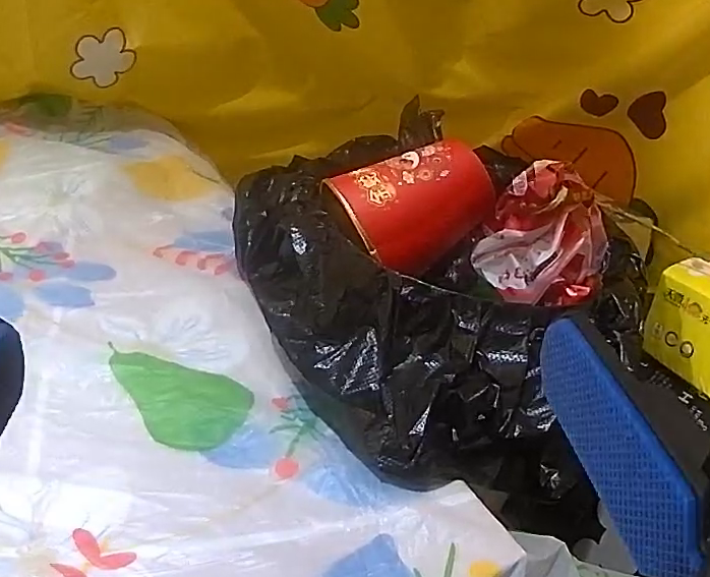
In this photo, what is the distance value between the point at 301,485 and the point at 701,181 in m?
0.416

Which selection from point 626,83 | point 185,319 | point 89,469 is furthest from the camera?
point 626,83

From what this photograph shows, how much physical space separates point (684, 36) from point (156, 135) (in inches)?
19.70

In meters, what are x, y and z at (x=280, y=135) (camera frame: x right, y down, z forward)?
(-0.086, -0.175, 0.705)

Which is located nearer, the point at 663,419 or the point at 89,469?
the point at 663,419

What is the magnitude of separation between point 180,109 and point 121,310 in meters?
0.346

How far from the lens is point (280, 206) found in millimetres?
399

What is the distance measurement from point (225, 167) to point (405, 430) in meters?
0.499

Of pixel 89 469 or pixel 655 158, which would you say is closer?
pixel 89 469

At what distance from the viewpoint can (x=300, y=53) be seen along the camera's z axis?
644 mm

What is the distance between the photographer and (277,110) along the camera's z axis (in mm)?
683

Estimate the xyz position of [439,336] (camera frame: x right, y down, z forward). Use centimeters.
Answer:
(4.3, 2.5, 32.1)

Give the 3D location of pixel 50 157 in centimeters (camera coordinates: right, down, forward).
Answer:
(-26.7, -10.8, 49.8)

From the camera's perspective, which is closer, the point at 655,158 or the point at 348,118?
the point at 655,158

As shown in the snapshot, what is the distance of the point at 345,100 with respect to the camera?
69.0cm

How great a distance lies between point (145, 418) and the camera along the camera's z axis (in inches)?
11.34

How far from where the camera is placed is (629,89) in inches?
19.44

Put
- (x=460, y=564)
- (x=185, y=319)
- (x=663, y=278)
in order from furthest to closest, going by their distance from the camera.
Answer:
(x=663, y=278) > (x=185, y=319) > (x=460, y=564)

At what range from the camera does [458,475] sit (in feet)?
0.915

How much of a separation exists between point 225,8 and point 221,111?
0.114 meters

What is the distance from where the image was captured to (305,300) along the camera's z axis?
358 mm

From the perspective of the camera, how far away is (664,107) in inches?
19.43

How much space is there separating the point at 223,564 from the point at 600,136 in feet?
1.629
